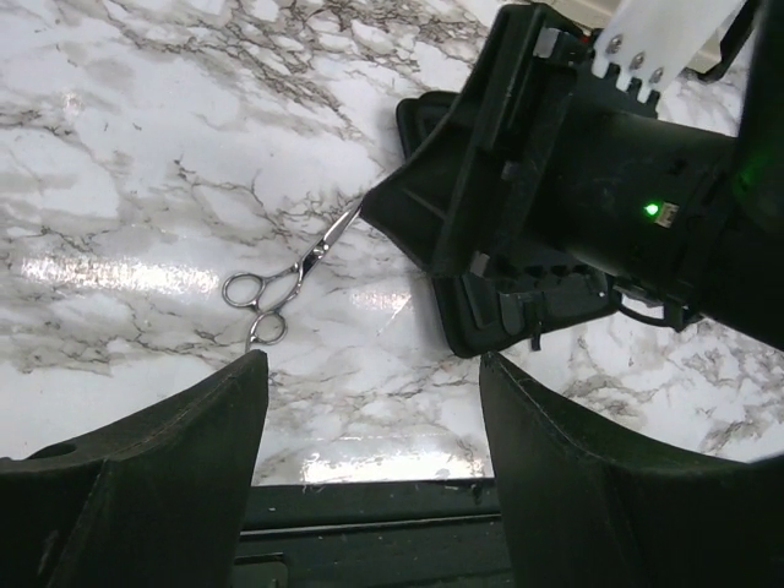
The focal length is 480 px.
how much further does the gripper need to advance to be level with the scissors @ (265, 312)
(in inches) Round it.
5 in.
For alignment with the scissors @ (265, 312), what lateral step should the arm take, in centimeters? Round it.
Left 9 cm.
